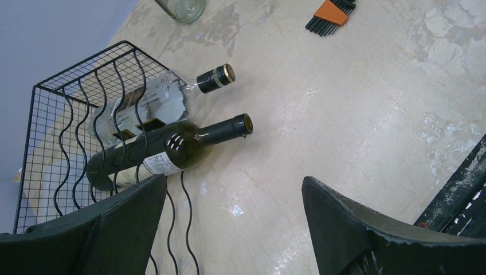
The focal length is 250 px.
Determine how far the end effector tips are from the wine bottle near [179, 141]. No need to be exact. Reply in plain English.
Distance from the fingertips to the wine bottle near [179, 141]: 22cm.
